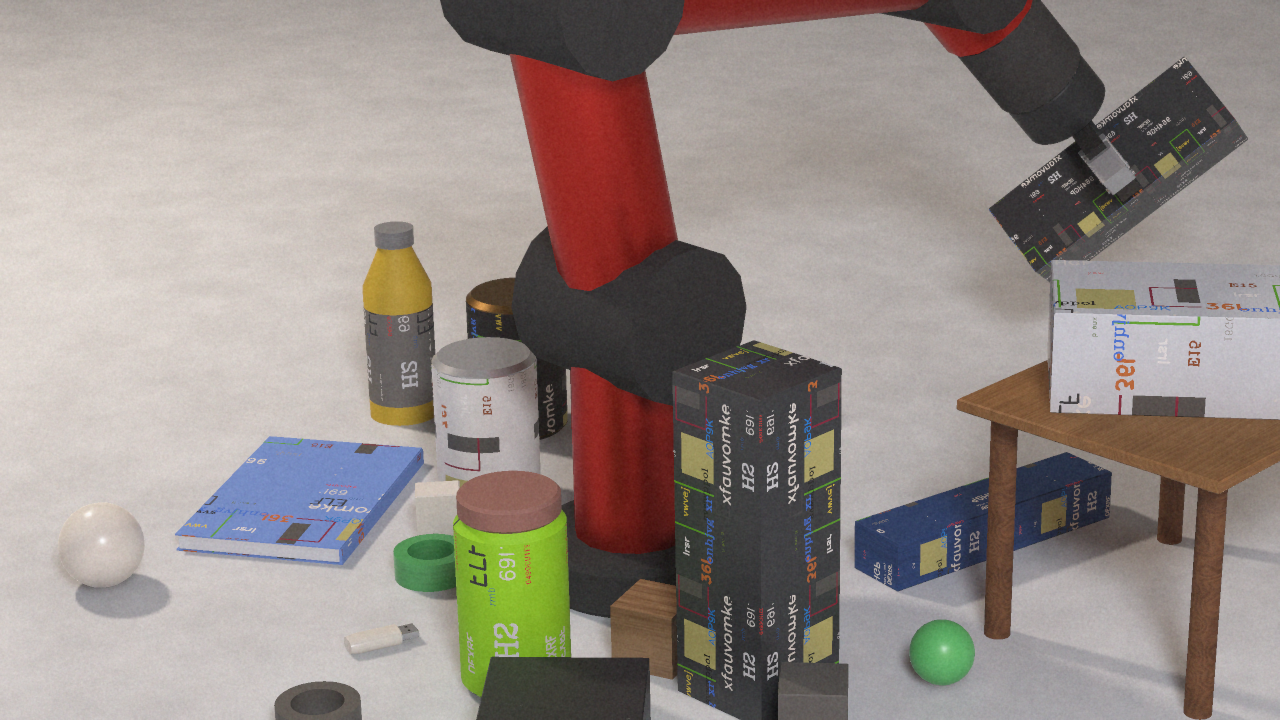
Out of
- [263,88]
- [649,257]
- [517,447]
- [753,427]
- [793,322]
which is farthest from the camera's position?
[263,88]

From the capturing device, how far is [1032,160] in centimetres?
254.4

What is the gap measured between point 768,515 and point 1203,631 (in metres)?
0.265

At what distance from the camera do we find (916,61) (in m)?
2.940

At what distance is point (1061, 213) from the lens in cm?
189.6

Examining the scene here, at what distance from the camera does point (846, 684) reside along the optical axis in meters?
1.423

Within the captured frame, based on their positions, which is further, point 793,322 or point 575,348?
point 793,322

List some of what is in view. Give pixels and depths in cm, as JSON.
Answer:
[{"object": "ball", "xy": [942, 652], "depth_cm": 148.0}]

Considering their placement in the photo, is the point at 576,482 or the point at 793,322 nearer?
the point at 576,482

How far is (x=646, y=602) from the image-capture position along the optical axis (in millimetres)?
1522

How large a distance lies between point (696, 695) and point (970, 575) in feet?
0.814

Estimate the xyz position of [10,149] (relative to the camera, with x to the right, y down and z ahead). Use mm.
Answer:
(-680, -227, 2663)

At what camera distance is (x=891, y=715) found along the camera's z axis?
1.469 m

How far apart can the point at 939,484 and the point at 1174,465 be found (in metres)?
0.393

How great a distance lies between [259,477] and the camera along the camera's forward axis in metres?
1.789

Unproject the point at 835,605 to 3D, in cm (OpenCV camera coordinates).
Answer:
(11.7, 14.7, 147.7)

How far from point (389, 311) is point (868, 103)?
1029 millimetres

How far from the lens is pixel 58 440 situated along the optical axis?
1.895m
